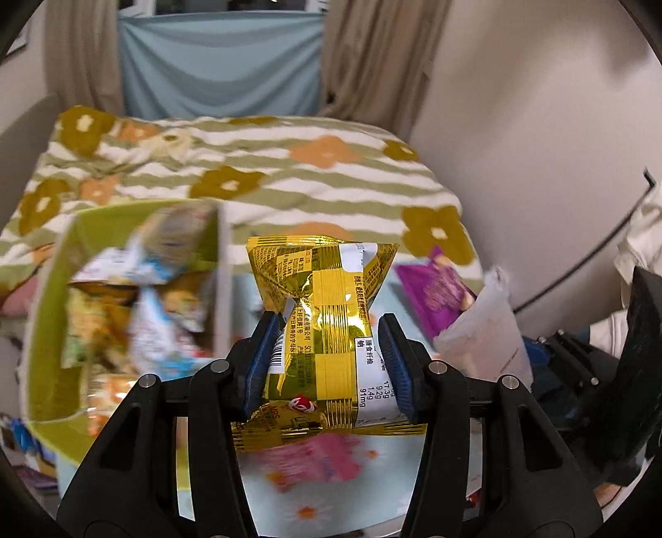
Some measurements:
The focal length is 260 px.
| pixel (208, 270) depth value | 30.1 cm |
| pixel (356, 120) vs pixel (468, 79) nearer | Pixel (468, 79) |
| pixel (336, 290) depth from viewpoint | 11.1 cm |
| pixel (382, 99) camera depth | 119.3 cm |
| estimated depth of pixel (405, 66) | 104.5 cm |
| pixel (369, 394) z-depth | 8.2 cm |
